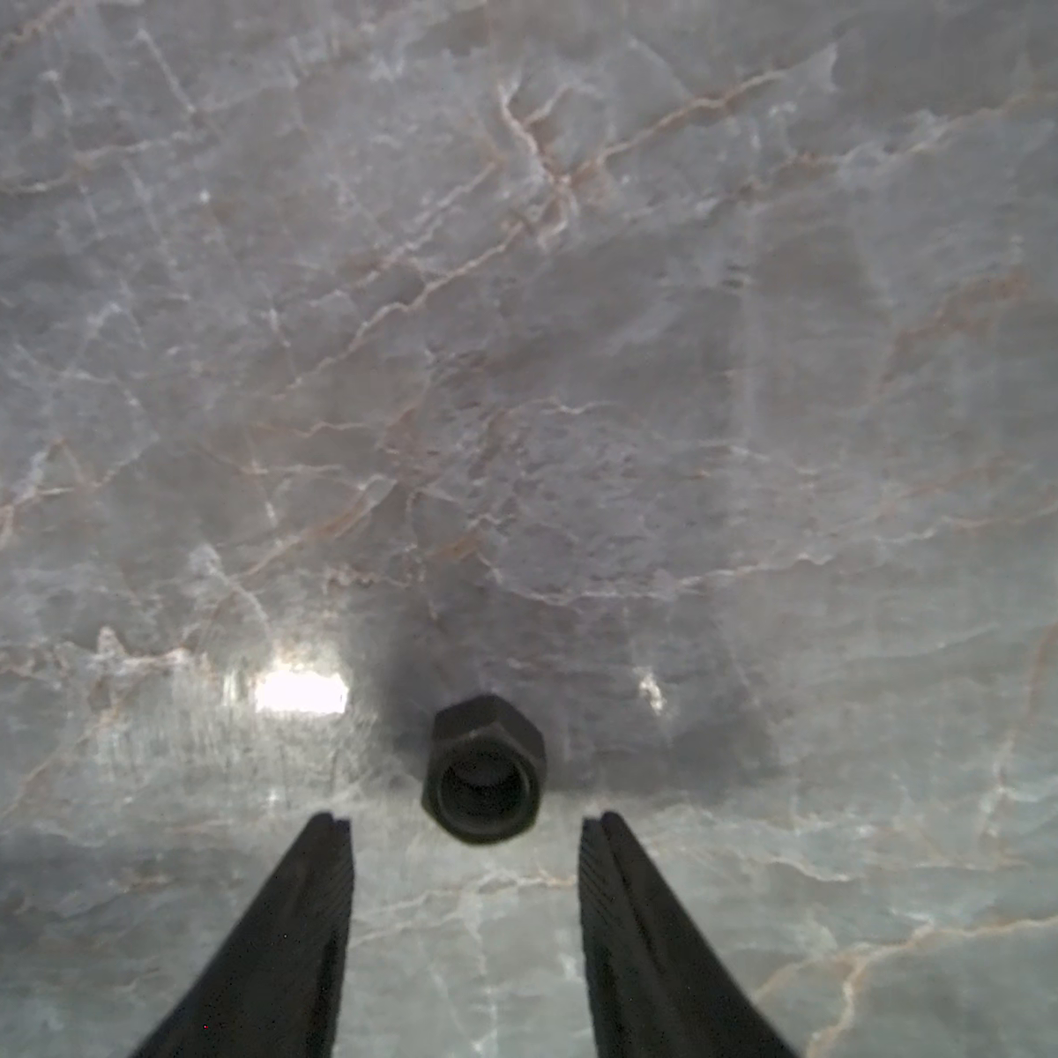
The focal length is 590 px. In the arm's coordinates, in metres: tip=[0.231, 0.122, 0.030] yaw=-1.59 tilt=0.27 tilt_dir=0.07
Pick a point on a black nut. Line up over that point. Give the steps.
Black nut: at (487, 773)
Going straight down, the gripper lands at: (461, 821)
Gap right in the image ≈ 0.005 m
Gap up in the image ≈ 0.007 m
Image right, in the arm's axes = (cos(yaw), sin(yaw)) = (cos(-1.59), sin(-1.59)) = (-0.019, -1.000)
Image up, in the arm's axes = (-sin(yaw), cos(yaw)) = (1.000, -0.019)
Move = gap right × image right + gap up × image up = 0.005 × (-0.019, -1.000) + 0.007 × (1.000, -0.019) = (0.007, -0.005) m
Target = tip + move = (0.231, 0.122) + (0.007, -0.005) = (0.238, 0.117) m
Distance to move = √(0.007² + (-0.005)²) = 0.009 m
Already lined up (within 0.02 m)? 0.009 < 0.02, so yes
